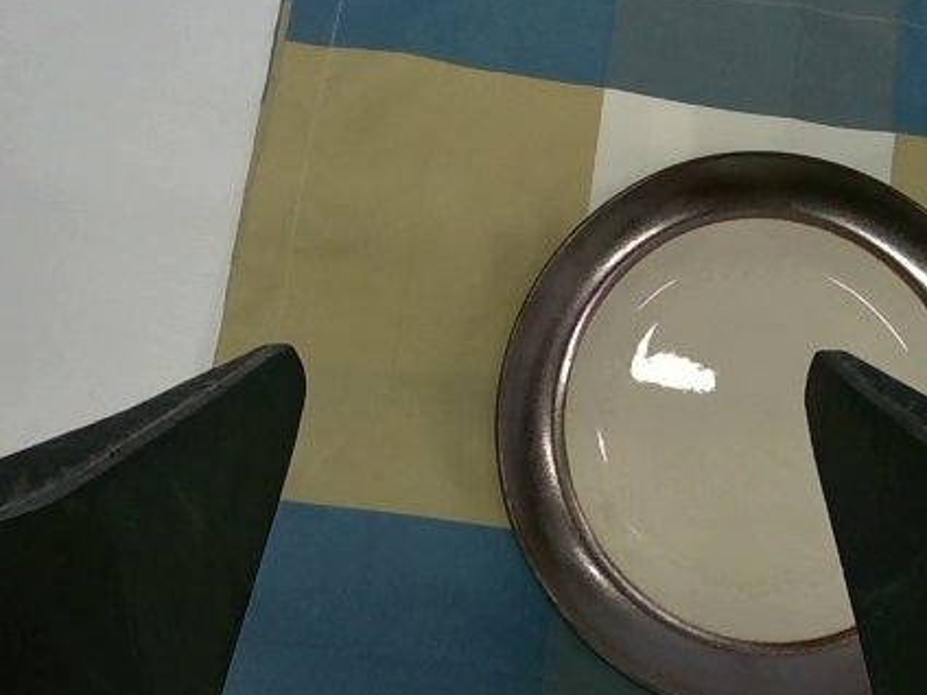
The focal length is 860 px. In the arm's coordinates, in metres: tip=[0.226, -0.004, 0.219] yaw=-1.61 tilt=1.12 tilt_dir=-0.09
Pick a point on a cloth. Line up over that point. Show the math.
Cloth: at (479, 73)
Going straight down, the gripper lands at: (515, 420)
Gap right in the picture ≈ -0.019 m
Gap up in the picture ≈ 0.153 m
Picture right, in the arm's axes = (cos(yaw), sin(yaw)) = (cos(-1.61), sin(-1.61)) = (-0.039, -0.999)
Picture up, in the arm's axes = (-sin(yaw), cos(yaw)) = (0.999, -0.039)
Move = gap right × picture right + gap up × picture up = -0.019 × (-0.039, -0.999) + 0.153 × (0.999, -0.039) = (0.154, 0.013) m
Target = tip + move = (0.226, -0.004) + (0.154, 0.013) = (0.380, 0.009) m
Distance to move = √(0.154² + 0.013²) = 0.155 m
Lined up before the move (within 0.02 m)? 0.155 ≥ 0.02, so no
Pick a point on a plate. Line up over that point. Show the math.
Plate: at (654, 455)
Going straight down, the gripper lands at: (515, 420)
Gap right in the picture ≈ 0.058 m
Gap up in the picture ≈ -0.013 m
Picture right, in the arm's axes = (cos(yaw), sin(yaw)) = (cos(-1.61), sin(-1.61)) = (-0.039, -0.999)
Picture up, in the arm's axes = (-sin(yaw), cos(yaw)) = (0.999, -0.039)
Move = gap right × picture right + gap up × picture up = 0.058 × (-0.039, -0.999) + (-0.013) × (0.999, -0.039) = (-0.015, -0.057) m
Target = tip + move = (0.226, -0.004) + (-0.015, -0.057) = (0.211, -0.061) m
Distance to move = √((-0.015)² + (-0.057)²) = 0.059 m
Lined up before the move (within 0.02 m)? 0.059 ≥ 0.02, so no
